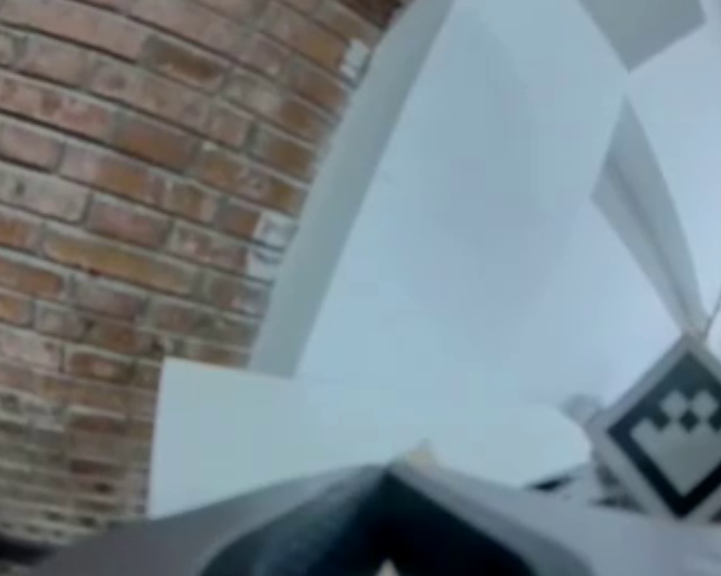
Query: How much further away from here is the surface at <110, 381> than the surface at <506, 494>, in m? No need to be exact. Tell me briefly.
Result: Looks like 0.40 m.
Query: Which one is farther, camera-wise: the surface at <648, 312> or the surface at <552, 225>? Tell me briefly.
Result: The surface at <648, 312> sits farther back.
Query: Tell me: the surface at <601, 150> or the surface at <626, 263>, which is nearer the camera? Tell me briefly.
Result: Going with the surface at <601, 150>.
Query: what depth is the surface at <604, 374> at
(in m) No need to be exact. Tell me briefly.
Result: Approximately 1.32 m.
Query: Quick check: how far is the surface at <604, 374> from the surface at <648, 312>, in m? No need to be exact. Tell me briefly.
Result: Best guess: 0.44 m.
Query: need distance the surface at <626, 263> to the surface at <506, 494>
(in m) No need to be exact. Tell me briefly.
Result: Roughly 1.43 m in a straight line.
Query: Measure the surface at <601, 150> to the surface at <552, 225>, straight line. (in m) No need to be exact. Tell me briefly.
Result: Roughly 0.20 m in a straight line.
